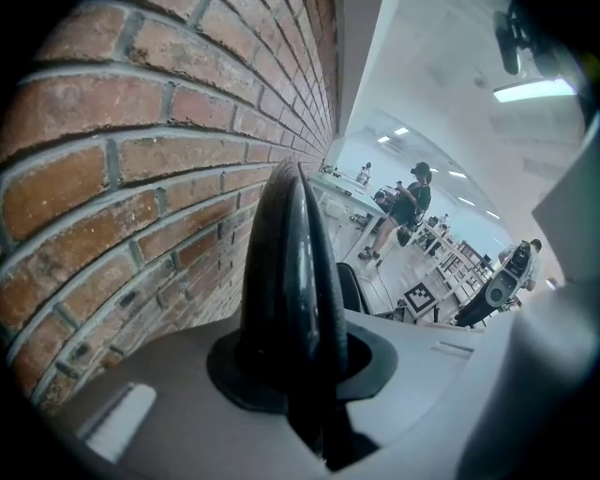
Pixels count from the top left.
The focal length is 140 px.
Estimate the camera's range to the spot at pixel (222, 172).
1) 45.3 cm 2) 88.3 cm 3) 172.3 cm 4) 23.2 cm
4)

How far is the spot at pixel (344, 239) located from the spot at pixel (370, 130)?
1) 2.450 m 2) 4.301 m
2)

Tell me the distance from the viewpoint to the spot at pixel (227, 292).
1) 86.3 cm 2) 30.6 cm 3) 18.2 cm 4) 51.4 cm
4)

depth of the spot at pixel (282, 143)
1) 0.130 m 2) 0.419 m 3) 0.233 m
2)

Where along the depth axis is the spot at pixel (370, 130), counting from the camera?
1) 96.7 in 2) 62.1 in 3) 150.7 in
3)

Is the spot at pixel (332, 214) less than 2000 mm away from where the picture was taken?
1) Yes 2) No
2)

